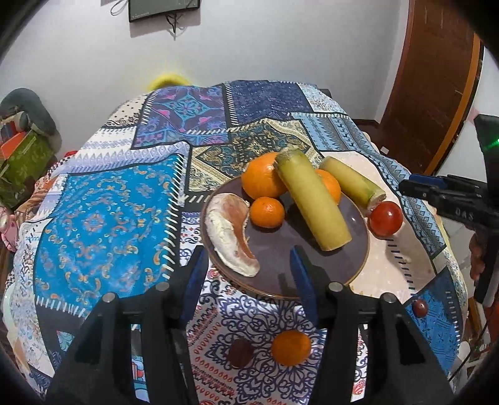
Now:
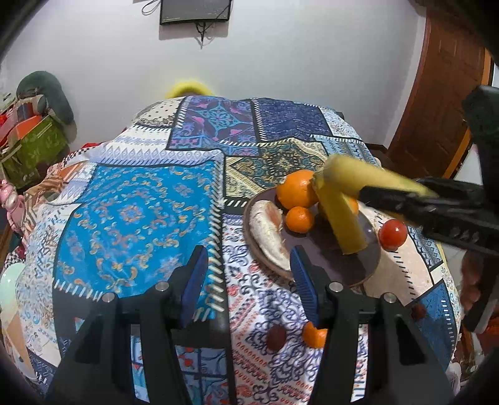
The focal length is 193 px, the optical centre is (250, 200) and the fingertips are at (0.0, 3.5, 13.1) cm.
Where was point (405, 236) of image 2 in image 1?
[401, 220]
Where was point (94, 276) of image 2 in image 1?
[66, 289]
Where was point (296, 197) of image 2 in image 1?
[260, 185]
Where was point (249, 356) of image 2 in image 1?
[211, 371]
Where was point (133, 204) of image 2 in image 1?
[95, 212]
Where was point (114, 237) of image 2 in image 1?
[78, 249]
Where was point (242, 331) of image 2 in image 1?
[202, 344]
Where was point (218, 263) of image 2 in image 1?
[172, 271]
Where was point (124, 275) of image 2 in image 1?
[90, 287]
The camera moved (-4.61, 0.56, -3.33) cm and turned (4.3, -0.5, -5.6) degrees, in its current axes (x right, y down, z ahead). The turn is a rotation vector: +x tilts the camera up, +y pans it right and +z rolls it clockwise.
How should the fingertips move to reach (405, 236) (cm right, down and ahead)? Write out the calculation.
Match in image 1: (401, 220)
Lens distortion: too large to triangulate
Depth ≈ 22.3 cm
Right of the camera ≈ 24.1 cm
Down from the camera ≈ 5.6 cm
From the fingertips = (right, down, depth) - fingertips = (24.1, 5.6, 22.3) - (0.0, 3.5, 13.1) = (24.1, 2.1, 9.2) cm
Would the fingertips close on that exact spot? no
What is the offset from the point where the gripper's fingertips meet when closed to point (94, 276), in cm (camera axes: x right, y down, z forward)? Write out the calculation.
Match in image 1: (66, 289)
Lens distortion: too large to triangulate
Depth ≈ 15.1 cm
Right of the camera ≈ -17.6 cm
Down from the camera ≈ 8.5 cm
From the fingertips = (right, down, depth) - fingertips = (-17.6, 8.5, 15.1) - (0.0, 3.5, 13.1) = (-17.6, 5.0, 2.0) cm
Would the fingertips close on that exact spot? no
